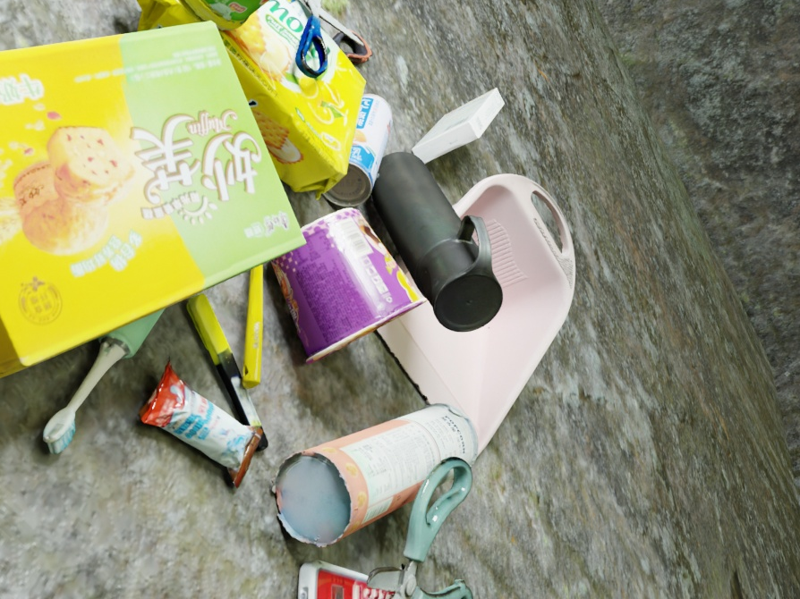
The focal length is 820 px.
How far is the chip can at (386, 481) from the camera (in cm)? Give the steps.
Edge pixels: (278, 519), (476, 433)
Physical size across the line of sight ≈ 17.4 cm
Size in pixels = √((476 − 278)² + (519 − 433)²) = 216 px
Depth = focal length × physical size / size in pixels = 820 × 17.4 / 216 = 66.1 cm
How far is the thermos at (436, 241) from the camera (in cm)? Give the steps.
Edge pixels: (391, 153), (489, 321)
Physical size across the line of sight ≈ 18.2 cm
Size in pixels = √((489 − 391)² + (321 − 153)²) = 194 px
Depth = focal length × physical size / size in pixels = 820 × 18.2 / 194 = 76.9 cm
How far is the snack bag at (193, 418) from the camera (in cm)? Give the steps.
Edge pixels: (153, 392), (250, 460)
Physical size across the line of sight ≈ 7.9 cm
Size in pixels = √((250 − 153)² + (460 − 392)²) = 118 px
Depth = focal length × physical size / size in pixels = 820 × 7.9 / 118 = 54.9 cm
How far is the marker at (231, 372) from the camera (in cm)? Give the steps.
Edge pixels: (194, 297), (264, 449)
Physical size across the line of sight ≈ 12.1 cm
Size in pixels = √((264 − 194)² + (449 − 297)²) = 167 px
Depth = focal length × physical size / size in pixels = 820 × 12.1 / 167 = 59.4 cm
